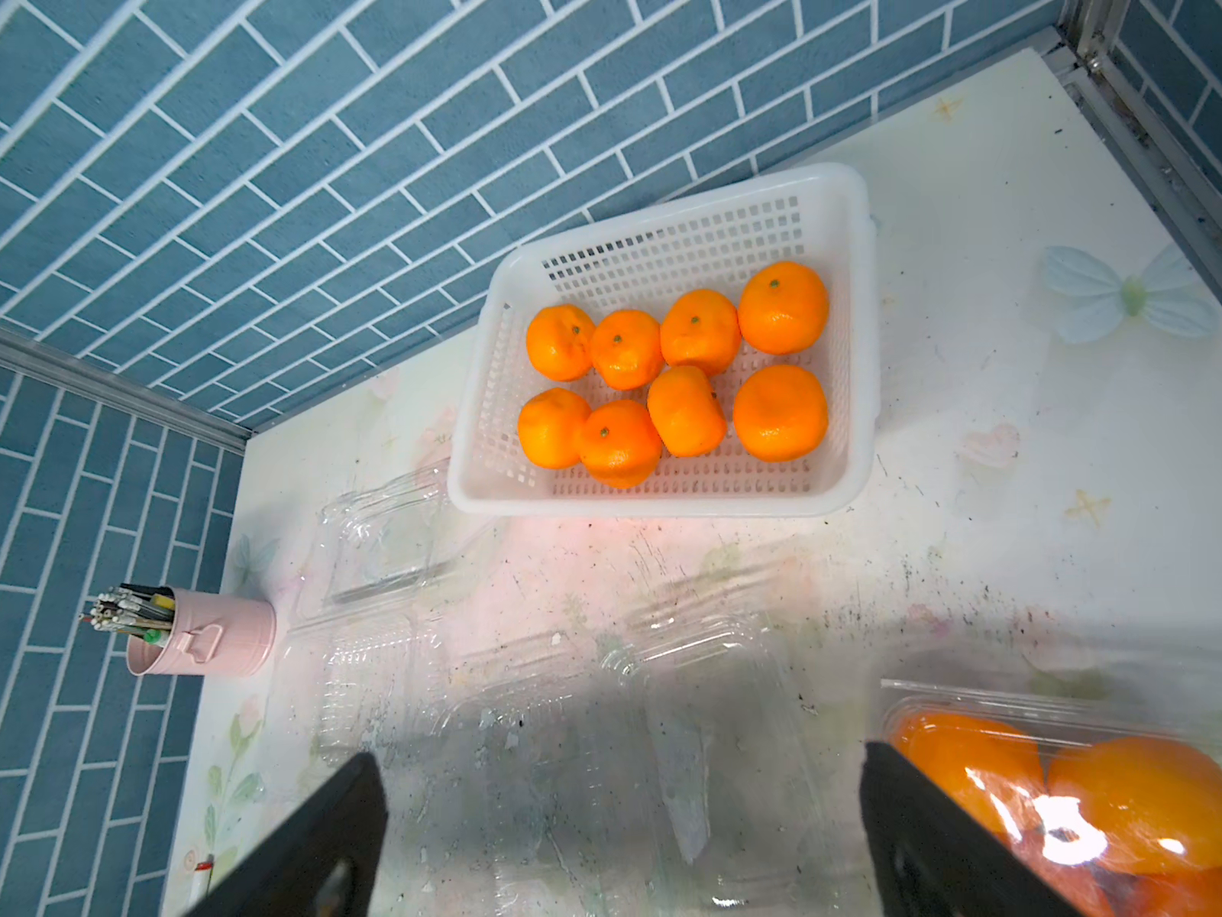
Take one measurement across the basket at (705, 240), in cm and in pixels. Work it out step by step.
Real size: about 26.2 cm
Opposite edges: (663, 204), (664, 516)
Size in the image = sqrt((664 - 663)^2 + (516 - 204)^2) = 312 px
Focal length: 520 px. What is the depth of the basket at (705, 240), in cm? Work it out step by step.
Depth = focal length * real size / size in the image = 520 * 26.2 / 312 = 43.7 cm
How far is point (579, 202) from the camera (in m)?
0.59
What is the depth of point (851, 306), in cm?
35.3
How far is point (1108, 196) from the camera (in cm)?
40.4
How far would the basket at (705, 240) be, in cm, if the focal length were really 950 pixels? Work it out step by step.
Depth = focal length * real size / size in the image = 950 * 26.2 / 312 = 79.8 cm
